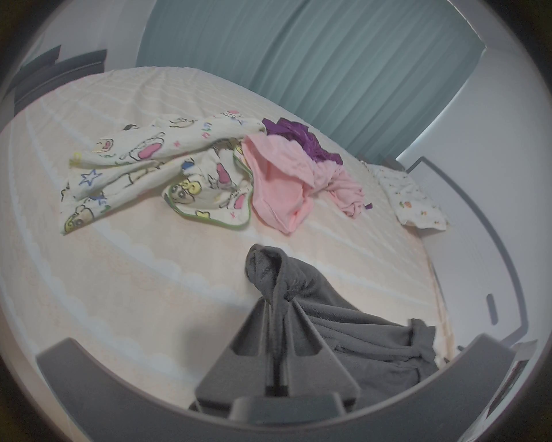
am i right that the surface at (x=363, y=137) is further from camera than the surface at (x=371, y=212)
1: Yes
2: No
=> 1
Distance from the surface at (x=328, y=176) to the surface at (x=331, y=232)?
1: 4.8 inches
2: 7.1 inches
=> 1
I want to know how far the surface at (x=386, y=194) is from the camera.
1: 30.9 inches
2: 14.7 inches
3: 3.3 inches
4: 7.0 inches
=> 1
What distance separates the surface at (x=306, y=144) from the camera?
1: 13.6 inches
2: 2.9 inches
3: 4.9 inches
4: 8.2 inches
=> 1
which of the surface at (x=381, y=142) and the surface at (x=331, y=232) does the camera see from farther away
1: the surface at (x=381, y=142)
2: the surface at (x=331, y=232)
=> 1
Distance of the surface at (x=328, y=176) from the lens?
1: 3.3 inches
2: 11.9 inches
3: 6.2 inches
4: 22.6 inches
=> 2
